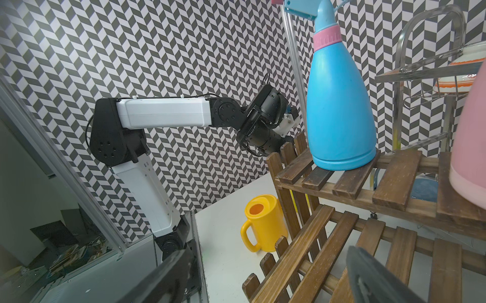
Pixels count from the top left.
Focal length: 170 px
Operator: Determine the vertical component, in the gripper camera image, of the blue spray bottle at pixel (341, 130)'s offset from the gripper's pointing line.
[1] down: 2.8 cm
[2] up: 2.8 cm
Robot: 2
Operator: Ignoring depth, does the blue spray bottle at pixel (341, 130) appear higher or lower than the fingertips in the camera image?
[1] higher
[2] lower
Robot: 1
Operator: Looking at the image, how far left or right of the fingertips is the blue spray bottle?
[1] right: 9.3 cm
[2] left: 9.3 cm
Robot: 1
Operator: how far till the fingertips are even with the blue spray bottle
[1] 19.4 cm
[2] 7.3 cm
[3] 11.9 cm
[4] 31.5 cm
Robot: 3
